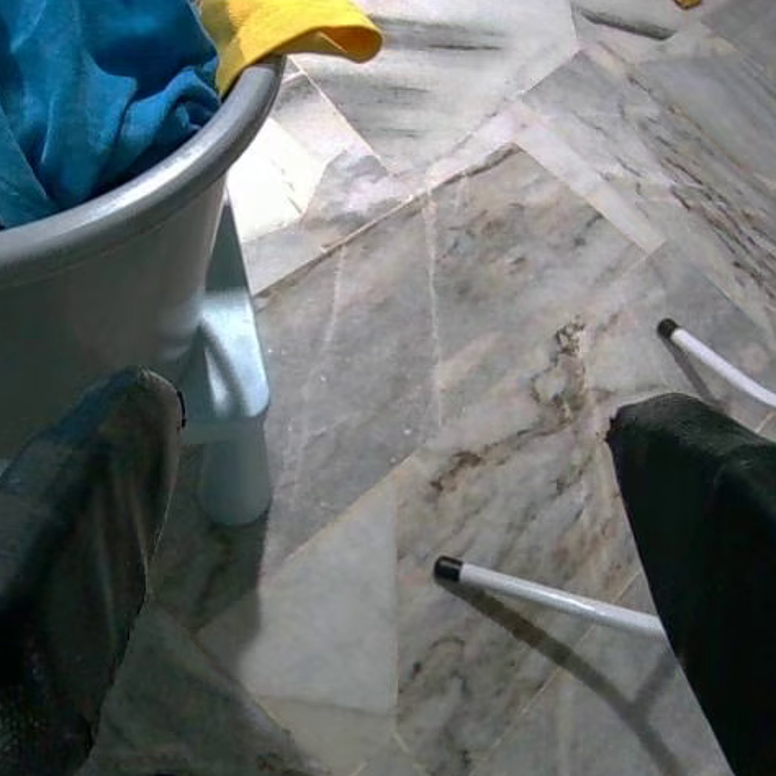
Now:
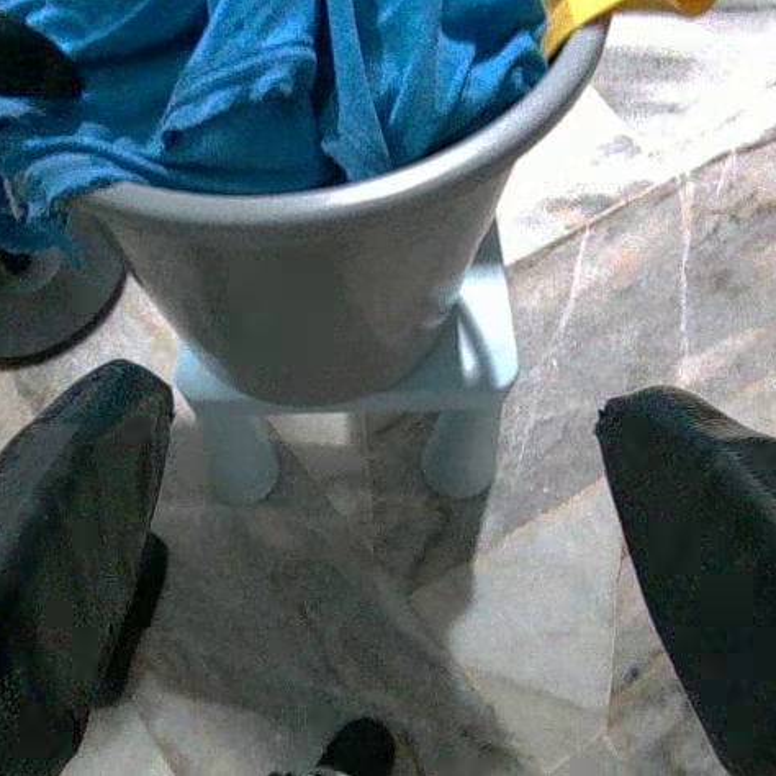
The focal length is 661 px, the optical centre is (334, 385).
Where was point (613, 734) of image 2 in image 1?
[402, 731]
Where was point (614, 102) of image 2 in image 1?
[359, 126]
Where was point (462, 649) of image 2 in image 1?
[254, 678]
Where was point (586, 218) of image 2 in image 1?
[342, 236]
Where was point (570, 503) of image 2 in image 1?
[347, 514]
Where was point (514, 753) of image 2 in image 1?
[314, 773]
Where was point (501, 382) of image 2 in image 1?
[254, 409]
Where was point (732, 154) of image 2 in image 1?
[464, 176]
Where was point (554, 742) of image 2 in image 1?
[350, 752]
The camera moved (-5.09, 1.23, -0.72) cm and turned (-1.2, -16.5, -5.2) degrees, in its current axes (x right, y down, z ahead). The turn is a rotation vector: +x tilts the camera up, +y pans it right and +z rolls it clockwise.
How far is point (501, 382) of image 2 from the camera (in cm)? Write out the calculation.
Same point in image 1: (254, 409)
Lens distortion: small
Corrected for the turn = (254, 409) rotated by (1.2, 16.5, 5.2) degrees = (444, 397)
Parallax in x = 444 - 501 = -57 px
Pixels from centre = 444 - 334 = 110 px
Depth = (focal length * move right - pixels from centre * move ahead) / parallax = (661 * (-5.09) - 110 * (-0.72)) / (-57) = (-3364.49 - (-79.2)) / (-57) = -3285.29 / (-57) = 57.6 cm
